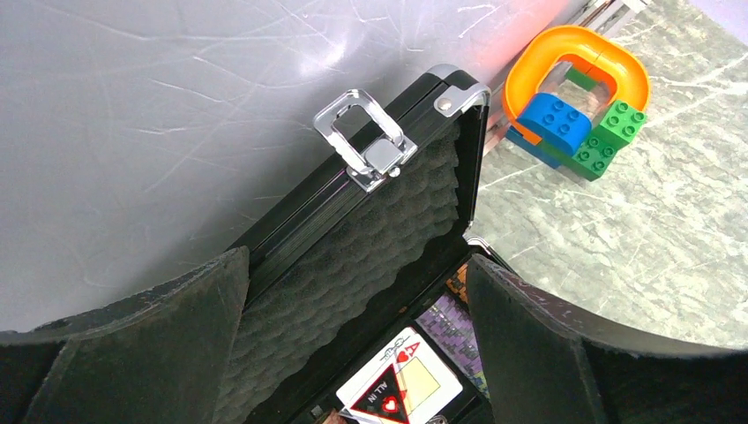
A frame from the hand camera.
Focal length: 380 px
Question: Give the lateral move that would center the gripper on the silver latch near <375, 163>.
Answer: 0.007 m to the right.

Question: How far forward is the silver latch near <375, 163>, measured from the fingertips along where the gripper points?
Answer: Approx. 0.031 m.

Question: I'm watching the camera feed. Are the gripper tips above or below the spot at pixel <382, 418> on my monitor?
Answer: Above.

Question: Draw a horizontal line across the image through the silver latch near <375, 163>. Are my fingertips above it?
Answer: No.

